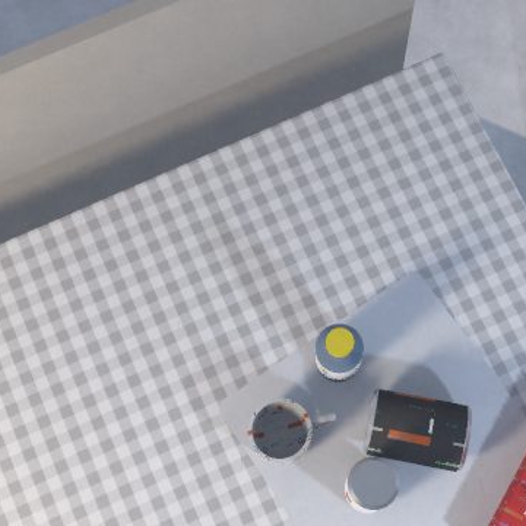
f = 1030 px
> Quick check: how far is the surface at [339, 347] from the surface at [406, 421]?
~11.1 cm.
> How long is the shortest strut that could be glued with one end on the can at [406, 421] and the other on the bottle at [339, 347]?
~3.1 cm.
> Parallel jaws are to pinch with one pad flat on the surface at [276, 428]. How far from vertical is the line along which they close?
~0°.
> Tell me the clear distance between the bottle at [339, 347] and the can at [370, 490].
~9.9 cm.
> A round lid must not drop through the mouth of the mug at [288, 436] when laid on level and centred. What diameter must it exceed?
~6.1 cm.
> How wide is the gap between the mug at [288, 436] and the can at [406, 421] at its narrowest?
~3.6 cm.
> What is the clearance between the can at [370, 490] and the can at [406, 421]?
~0.8 cm.
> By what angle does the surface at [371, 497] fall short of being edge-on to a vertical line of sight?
~88°.
